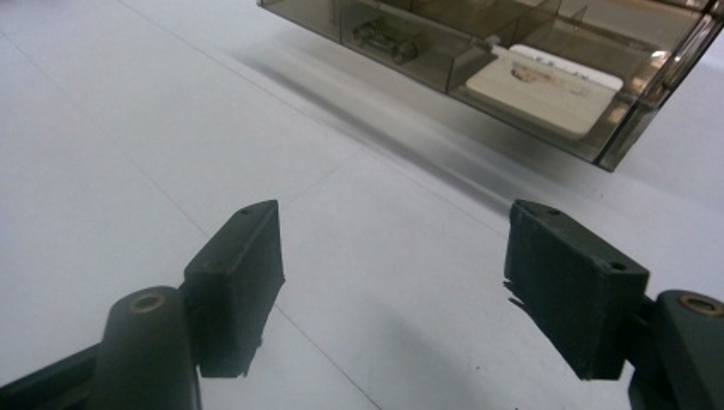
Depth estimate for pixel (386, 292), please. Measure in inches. 6.2 inches
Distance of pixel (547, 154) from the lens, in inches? 8.2 inches
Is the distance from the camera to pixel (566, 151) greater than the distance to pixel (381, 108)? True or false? False
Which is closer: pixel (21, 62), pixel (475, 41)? Pixel (475, 41)
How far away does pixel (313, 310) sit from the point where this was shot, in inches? 6.0 inches
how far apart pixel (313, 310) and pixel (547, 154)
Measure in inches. 6.1 inches
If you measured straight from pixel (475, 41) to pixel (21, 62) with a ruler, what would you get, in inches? 12.5 inches
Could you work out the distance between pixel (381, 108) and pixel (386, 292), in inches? 4.9 inches
